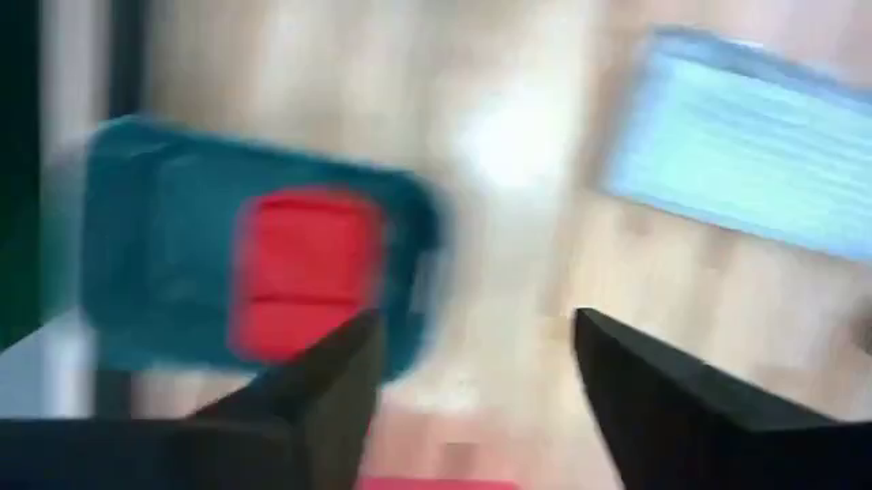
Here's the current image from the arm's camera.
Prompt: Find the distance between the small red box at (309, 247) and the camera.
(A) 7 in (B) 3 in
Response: A

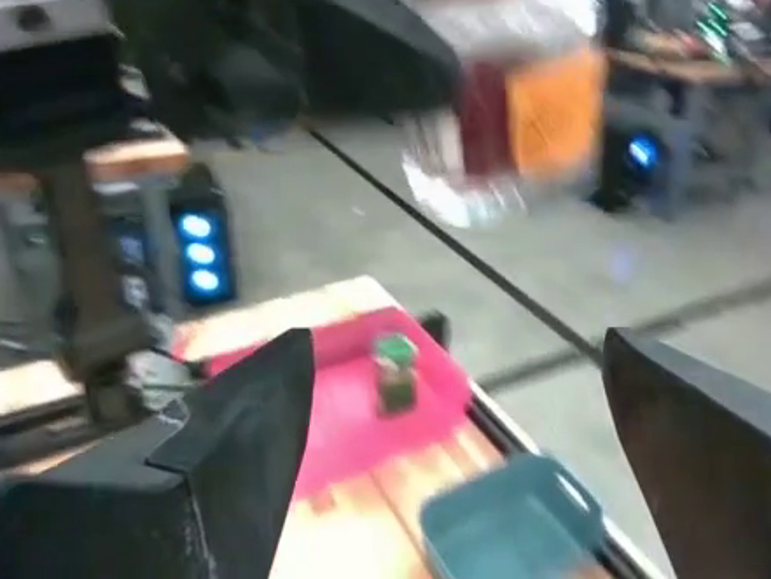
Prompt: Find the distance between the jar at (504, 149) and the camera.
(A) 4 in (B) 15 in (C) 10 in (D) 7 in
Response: A

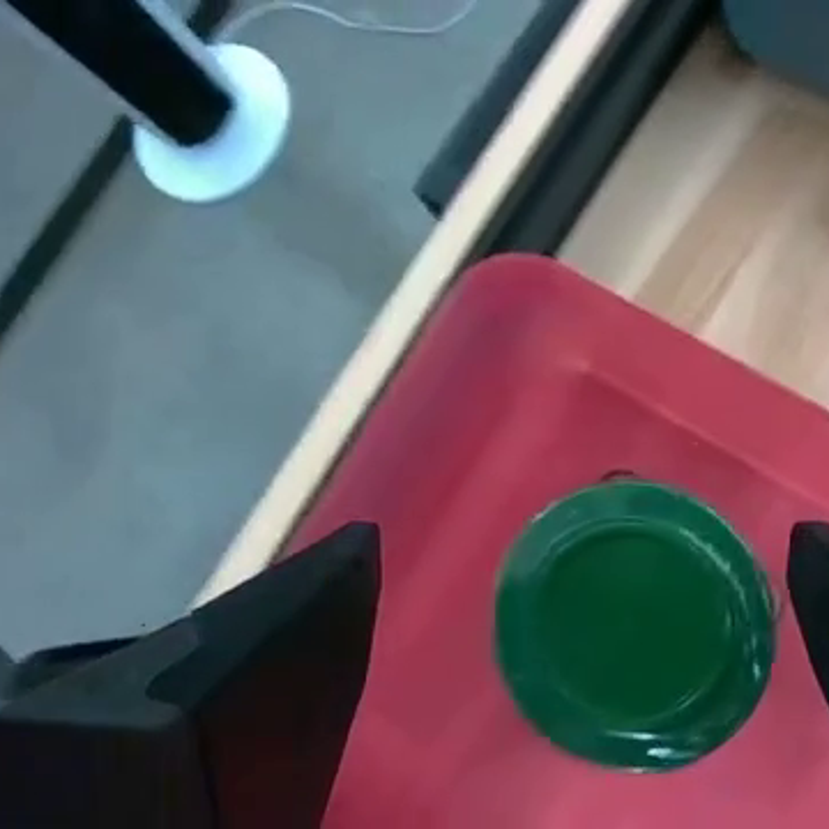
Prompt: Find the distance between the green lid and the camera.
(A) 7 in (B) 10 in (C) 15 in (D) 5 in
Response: D

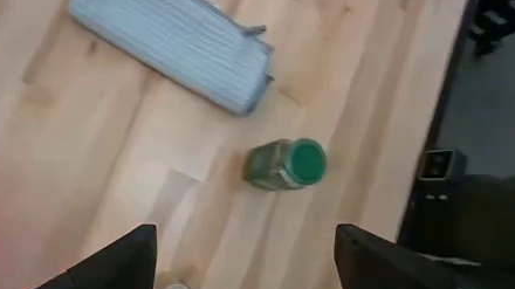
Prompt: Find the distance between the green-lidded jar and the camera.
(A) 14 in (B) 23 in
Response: A

